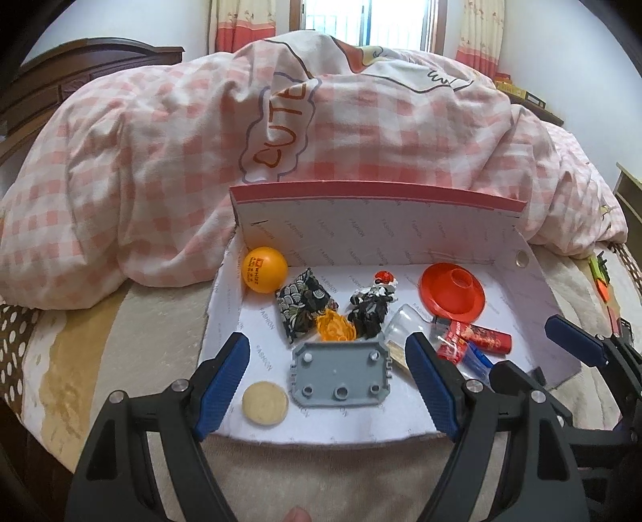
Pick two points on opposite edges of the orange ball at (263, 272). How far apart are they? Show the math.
True span ≈ 3.8 cm
Opposite edges: (254, 291), (275, 249)
Apparent span = √((275 − 254)² + (291 − 249)²) = 47 px
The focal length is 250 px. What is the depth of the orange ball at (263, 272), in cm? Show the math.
Distance from the camera = focal length × true span ÷ apparent span = 250 × 3.8 ÷ 47 = 20.2 cm
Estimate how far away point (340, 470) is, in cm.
12.1
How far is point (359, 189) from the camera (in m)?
0.177
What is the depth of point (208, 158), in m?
0.177
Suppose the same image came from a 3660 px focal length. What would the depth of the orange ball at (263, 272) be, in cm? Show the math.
Distance from the camera = focal length × true span ÷ apparent span = 3660 × 3.8 ÷ 47 = 295.9 cm
